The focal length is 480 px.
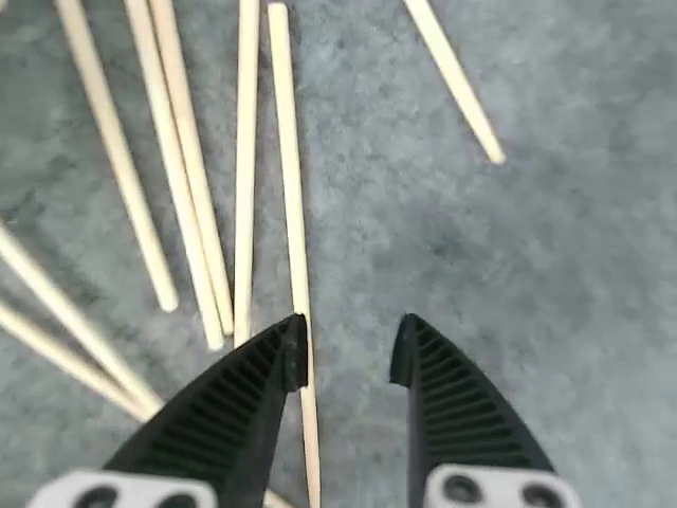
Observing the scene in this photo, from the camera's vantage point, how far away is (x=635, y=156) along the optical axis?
0.627 feet

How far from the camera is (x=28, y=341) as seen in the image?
164 millimetres

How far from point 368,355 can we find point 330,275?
0.129 ft

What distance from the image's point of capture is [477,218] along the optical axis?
18.9cm

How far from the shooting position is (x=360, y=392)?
205 mm

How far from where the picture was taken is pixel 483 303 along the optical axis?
0.200 m

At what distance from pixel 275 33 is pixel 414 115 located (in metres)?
0.056

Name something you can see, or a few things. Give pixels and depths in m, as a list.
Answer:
- chopstick (288, 212): 0.170 m

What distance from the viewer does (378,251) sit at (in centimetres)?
18.7

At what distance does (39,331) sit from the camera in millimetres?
164

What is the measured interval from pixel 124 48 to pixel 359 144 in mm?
83

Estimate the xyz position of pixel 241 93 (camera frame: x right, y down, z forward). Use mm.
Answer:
(-34, -52, 156)

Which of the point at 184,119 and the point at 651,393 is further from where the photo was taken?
the point at 651,393

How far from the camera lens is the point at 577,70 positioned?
0.589ft

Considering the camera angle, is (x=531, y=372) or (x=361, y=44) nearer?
(x=361, y=44)

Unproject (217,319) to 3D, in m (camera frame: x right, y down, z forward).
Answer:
(-0.047, 0.023, 0.173)

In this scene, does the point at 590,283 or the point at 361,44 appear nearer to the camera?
the point at 361,44

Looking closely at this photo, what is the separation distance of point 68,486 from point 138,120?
0.123m
